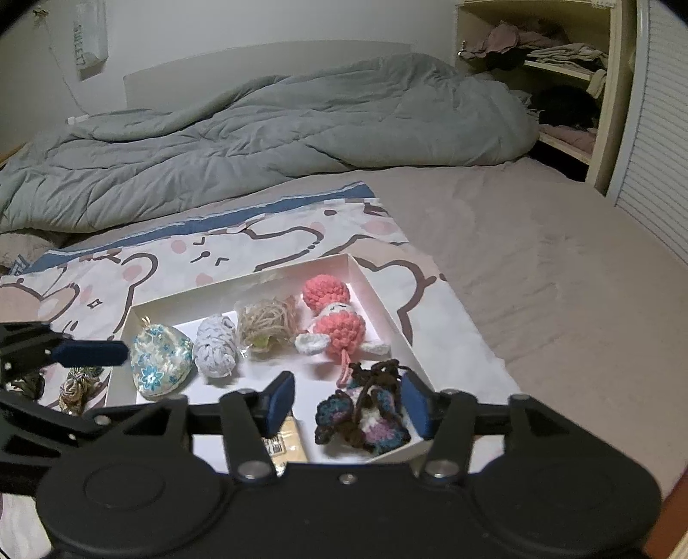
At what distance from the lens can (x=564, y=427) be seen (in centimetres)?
6.8

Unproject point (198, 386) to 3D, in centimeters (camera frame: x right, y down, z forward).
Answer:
(-17.3, 10.0, 32.3)

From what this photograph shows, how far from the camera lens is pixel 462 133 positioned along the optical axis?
818 millimetres

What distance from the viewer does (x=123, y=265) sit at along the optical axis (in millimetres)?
501

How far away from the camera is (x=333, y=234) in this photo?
0.542 metres

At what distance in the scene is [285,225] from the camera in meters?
0.572

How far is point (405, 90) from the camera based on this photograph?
929 millimetres

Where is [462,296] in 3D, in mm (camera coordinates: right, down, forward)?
(162, -4, 451)

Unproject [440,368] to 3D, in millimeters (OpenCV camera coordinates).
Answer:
(94, 74, 326)

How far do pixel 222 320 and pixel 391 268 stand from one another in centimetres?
23.7

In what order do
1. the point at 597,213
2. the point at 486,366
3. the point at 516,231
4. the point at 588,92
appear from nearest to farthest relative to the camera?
1. the point at 486,366
2. the point at 516,231
3. the point at 597,213
4. the point at 588,92

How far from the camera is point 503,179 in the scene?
772 millimetres

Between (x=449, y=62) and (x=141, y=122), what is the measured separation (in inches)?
51.62

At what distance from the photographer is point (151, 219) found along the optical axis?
67.8 cm

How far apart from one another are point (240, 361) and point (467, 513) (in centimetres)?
34.6

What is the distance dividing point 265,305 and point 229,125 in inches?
29.88

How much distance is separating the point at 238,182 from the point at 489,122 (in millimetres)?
760

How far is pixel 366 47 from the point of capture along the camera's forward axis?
39.48 inches

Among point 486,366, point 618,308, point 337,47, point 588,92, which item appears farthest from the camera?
point 337,47

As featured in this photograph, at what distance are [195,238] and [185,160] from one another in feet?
1.030

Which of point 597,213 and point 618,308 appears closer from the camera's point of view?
point 618,308

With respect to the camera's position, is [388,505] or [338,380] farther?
[338,380]
